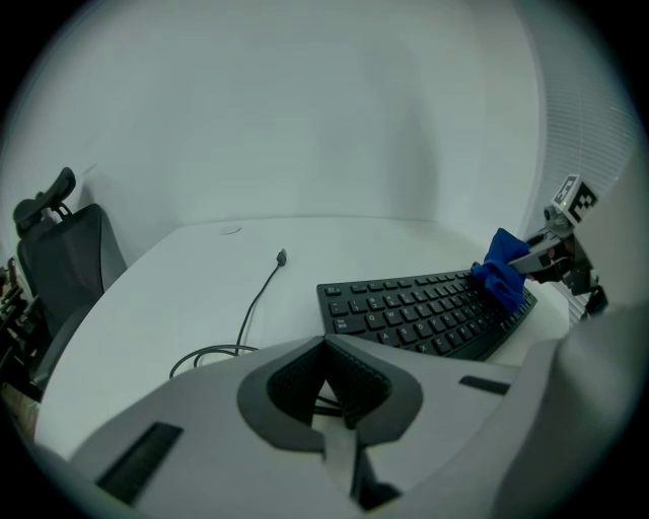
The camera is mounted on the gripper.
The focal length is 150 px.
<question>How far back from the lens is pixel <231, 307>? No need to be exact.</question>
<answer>15 centimeters.</answer>
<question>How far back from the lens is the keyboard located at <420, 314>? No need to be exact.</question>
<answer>13 centimeters.</answer>
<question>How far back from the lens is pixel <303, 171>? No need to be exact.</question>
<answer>38 centimeters.</answer>
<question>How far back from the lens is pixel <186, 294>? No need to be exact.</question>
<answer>16 centimeters.</answer>
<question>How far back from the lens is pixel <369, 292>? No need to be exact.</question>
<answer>15 centimeters.</answer>
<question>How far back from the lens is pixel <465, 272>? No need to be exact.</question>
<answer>18 centimeters.</answer>
